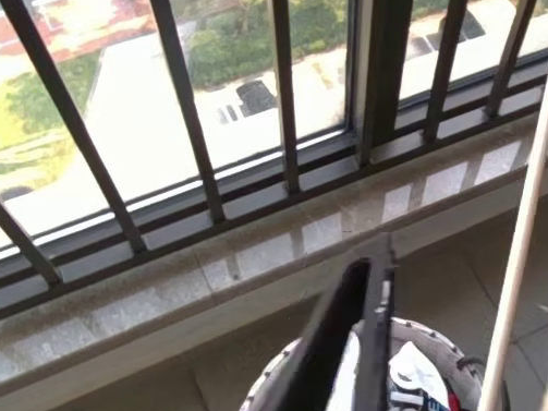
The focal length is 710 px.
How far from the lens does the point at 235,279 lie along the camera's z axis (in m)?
1.152

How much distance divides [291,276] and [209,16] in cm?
53.3

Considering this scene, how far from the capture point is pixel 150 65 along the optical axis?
2.860 feet

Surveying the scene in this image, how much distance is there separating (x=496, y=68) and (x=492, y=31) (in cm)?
11.2

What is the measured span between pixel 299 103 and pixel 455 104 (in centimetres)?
30.5

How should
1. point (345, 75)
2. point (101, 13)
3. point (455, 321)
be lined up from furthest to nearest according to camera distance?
point (455, 321)
point (345, 75)
point (101, 13)

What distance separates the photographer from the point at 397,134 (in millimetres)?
1199

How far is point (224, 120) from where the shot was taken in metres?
1.021

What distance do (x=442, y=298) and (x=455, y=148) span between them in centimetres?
32.2

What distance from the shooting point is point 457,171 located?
1.225 metres

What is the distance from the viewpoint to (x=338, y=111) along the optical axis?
113.8 centimetres

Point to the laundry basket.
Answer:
[251, 398]

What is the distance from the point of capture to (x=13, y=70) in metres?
0.797

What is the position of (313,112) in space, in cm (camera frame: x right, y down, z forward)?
(6.2, -13.9, 111.6)

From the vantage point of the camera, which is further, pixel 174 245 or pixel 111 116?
pixel 174 245

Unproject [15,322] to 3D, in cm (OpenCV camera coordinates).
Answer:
(-37.5, 17.6, 113.4)

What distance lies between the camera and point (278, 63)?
35.79 inches

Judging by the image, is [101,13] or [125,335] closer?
[101,13]
